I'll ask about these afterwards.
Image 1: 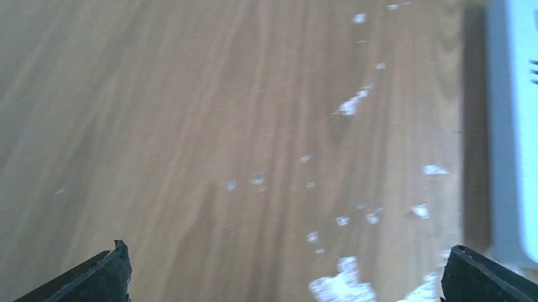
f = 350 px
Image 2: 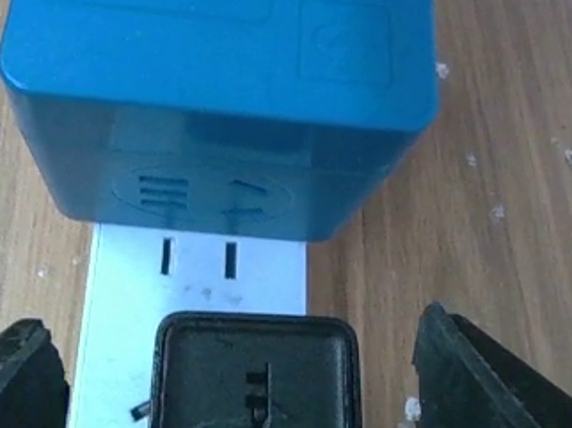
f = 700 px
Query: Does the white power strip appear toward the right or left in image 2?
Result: left
